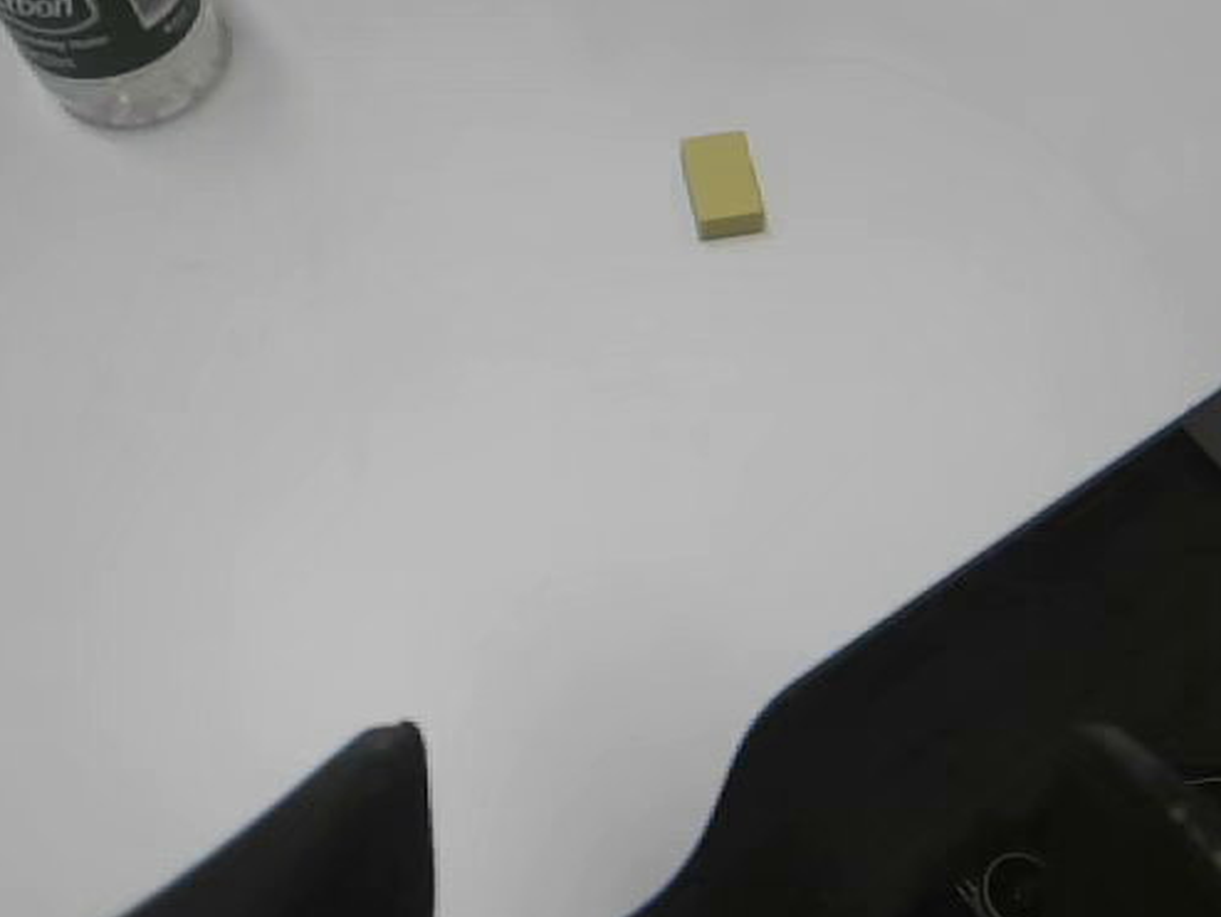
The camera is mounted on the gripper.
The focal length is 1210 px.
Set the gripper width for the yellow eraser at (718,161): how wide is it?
2.1 cm
